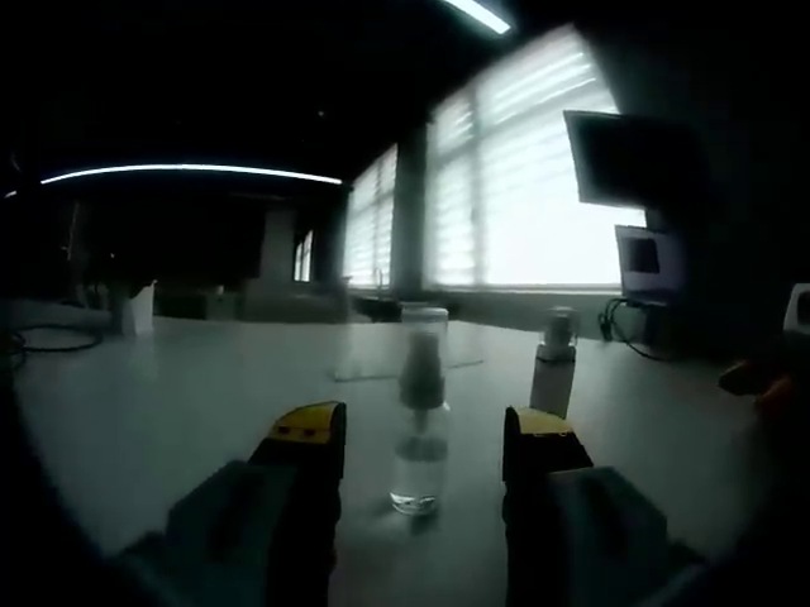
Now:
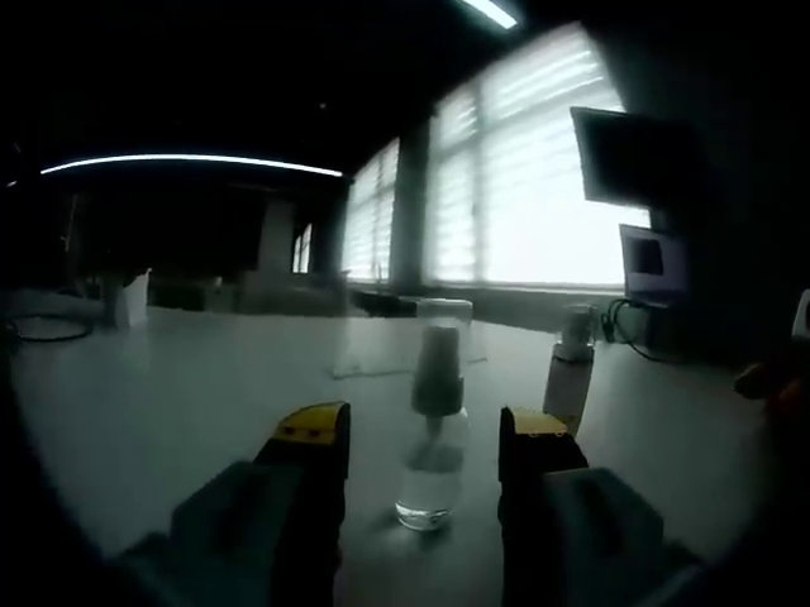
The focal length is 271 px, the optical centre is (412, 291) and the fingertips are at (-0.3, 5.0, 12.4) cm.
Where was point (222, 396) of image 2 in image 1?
[229, 399]
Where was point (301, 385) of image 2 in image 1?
[303, 388]
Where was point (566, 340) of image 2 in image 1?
[548, 341]
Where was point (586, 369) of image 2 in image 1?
[567, 369]
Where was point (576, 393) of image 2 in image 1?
[559, 392]
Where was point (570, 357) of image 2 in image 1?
[551, 357]
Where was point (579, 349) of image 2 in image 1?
[560, 350]
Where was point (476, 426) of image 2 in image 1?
[470, 424]
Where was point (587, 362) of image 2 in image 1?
[569, 361]
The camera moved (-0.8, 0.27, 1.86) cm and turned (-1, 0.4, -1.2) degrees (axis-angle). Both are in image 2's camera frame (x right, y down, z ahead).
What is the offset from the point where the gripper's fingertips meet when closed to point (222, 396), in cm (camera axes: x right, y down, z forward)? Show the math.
Same point in image 1: (229, 399)
Lens distortion: too large to triangulate
Depth by eye ≈ 22.6 cm
Right of the camera ≈ -20.9 cm
Down from the camera ≈ 11.5 cm
From the fingertips = (right, down, depth) − fingertips = (-20.9, 11.5, 22.6) − (-0.3, 5.0, 12.4) = (-20.6, 6.5, 10.2) cm
Would closing now pinch that exact spot? no
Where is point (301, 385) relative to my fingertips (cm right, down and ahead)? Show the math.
Same point in image 1: (303, 388)
Lens distortion: small
Without the rotation = (303, 388) rotated by (1, -0.4, 1.2) degrees = (300, 381)
Parallax in y = 381 − 385 = -4 px, too small to triangulate
Depth by eye ≈ 30.6 cm
Right of the camera ≈ -13.9 cm
Down from the camera ≈ 11.8 cm
From the fingertips = (right, down, depth) − fingertips = (-13.9, 11.8, 30.6) − (-0.3, 5.0, 12.4) = (-13.6, 6.8, 18.2) cm
Would closing now pinch that exact spot? no
